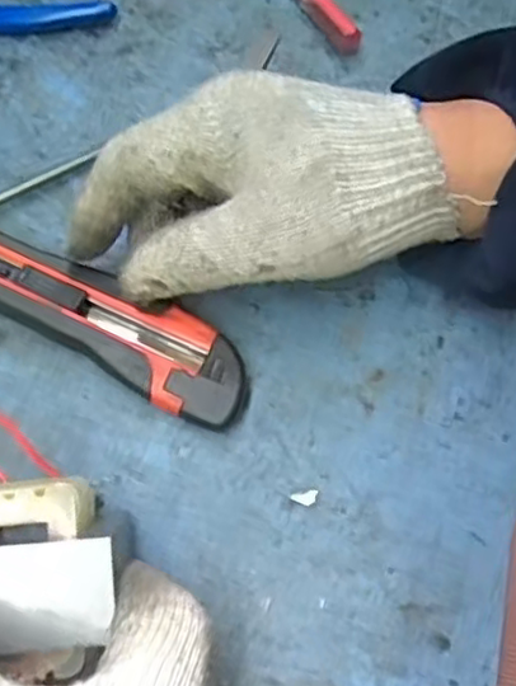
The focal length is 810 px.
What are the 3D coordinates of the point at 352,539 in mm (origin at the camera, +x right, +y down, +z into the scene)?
(36, 74, 322)

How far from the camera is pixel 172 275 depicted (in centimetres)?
30.4

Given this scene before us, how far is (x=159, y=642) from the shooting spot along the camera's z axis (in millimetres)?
246

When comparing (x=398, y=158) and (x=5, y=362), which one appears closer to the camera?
(x=398, y=158)

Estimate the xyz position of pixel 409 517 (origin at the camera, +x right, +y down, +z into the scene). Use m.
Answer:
(0.058, 0.066, 0.324)

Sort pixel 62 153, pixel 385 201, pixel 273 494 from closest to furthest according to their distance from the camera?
pixel 385 201
pixel 273 494
pixel 62 153

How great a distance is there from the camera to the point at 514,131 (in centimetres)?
30.4

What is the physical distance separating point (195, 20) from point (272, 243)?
7.57 inches

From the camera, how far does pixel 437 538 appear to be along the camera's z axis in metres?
0.321

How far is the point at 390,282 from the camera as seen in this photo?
14.25 inches

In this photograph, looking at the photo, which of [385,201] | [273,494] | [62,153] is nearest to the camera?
[385,201]

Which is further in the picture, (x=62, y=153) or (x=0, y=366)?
(x=62, y=153)

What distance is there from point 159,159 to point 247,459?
125 millimetres

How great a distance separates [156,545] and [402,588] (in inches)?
3.66

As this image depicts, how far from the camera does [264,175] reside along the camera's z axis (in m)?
0.283

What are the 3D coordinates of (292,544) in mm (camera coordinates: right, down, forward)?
(13, 76, 321)

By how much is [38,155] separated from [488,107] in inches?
8.27

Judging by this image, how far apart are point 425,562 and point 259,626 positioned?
0.216 feet

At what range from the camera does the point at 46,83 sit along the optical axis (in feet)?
1.310

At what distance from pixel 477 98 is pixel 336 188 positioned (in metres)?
0.088

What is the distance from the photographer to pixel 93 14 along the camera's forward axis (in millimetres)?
406

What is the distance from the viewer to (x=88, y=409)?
0.340 m

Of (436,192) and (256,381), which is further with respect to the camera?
(256,381)
